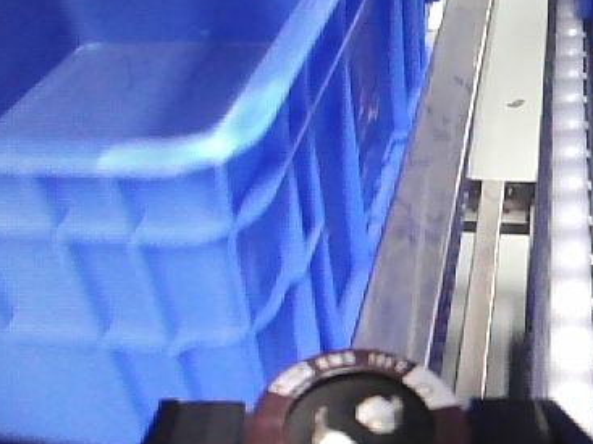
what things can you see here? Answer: there's a blue plastic crate, some metal rails, a row of whitish rollers, and a dark round part at the bottom edge.
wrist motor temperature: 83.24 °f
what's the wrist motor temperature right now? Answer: the wrist motor is at 83.24 °f.
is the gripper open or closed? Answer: can't tell from this view
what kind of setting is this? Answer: it looks like an industrial spot with metal rails and what seems to be a roller conveyor.
Is the camera more than 20 centimeters away from the point at (361, 438)? Answer: No
